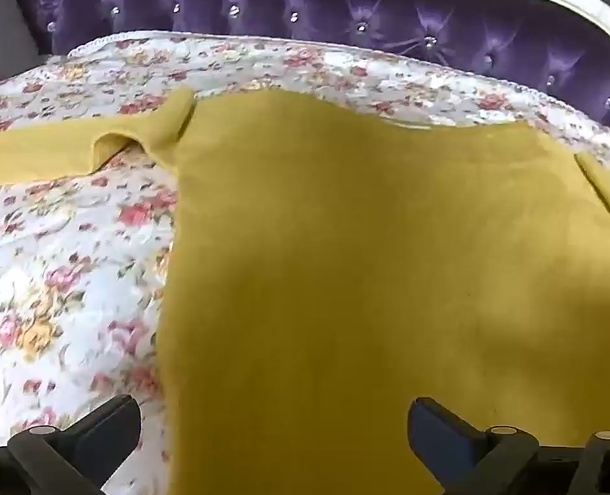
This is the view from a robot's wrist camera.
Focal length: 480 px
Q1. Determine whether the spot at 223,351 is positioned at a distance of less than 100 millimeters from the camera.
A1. No.

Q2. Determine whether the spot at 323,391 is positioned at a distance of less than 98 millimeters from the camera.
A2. No.

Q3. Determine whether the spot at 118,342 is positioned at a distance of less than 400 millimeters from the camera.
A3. Yes.

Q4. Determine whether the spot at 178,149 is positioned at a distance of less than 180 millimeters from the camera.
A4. No.

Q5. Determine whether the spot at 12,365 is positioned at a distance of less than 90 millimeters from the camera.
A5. No.

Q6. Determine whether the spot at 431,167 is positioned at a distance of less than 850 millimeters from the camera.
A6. Yes.

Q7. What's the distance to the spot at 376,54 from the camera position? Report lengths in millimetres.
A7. 617

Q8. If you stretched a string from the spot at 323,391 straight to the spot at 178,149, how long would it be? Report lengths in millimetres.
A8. 248

